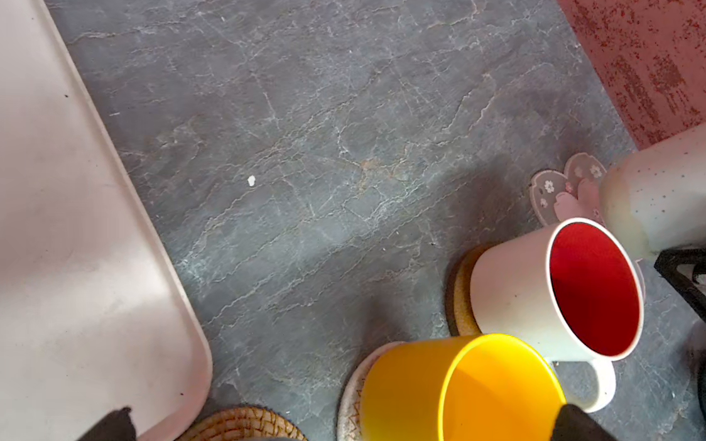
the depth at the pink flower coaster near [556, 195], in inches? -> 16.7 in.
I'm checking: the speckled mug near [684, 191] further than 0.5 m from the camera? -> No.
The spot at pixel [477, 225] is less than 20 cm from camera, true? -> No.
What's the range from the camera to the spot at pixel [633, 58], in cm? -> 54.2 cm.
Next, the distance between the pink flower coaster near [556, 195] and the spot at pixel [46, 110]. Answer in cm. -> 42.9 cm.
